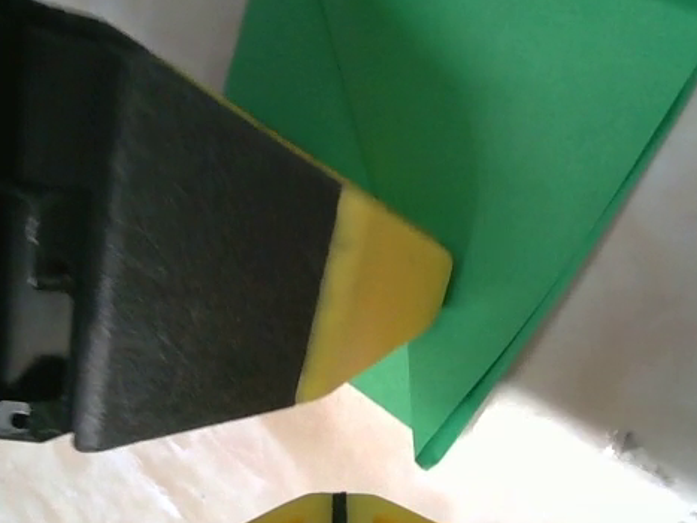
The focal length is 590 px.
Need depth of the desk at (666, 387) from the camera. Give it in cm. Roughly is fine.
10 cm

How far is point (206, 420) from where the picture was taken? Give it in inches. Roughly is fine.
4 in

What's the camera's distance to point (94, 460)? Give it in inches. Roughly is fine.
8 in

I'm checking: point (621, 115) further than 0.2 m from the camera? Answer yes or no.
no

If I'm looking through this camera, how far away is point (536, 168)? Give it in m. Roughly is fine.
0.11 m

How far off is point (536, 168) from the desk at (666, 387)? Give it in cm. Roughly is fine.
5 cm

